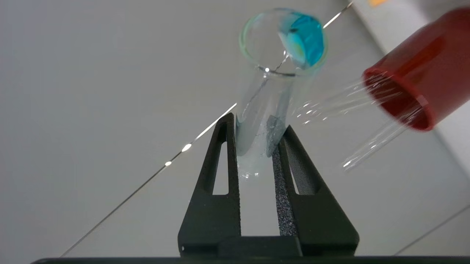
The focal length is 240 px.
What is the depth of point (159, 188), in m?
0.426
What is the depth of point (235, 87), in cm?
37.9
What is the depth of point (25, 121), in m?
0.397
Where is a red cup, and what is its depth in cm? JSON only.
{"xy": [425, 66], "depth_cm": 19.9}
